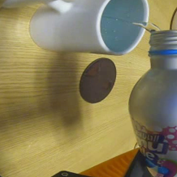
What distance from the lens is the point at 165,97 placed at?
0.081 m

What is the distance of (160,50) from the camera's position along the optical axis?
88 mm

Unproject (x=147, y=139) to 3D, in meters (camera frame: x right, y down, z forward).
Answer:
(0.038, 0.040, 0.098)

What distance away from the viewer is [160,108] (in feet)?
0.271

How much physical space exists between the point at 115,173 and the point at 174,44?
10.6cm

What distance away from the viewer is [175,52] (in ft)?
0.270

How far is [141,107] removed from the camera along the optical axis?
0.307ft

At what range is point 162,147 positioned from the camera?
0.091 metres

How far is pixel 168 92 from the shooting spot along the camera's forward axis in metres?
0.081

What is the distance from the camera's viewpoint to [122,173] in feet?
0.307

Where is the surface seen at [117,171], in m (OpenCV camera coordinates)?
(0.013, 0.066, 0.097)

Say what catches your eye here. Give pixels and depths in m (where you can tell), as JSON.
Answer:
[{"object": "round brown coaster", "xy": [97, 80]}, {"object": "bottle", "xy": [174, 116], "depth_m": 0.078}, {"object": "white cup", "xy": [86, 25]}, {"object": "wooden table", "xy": [3, 106]}]
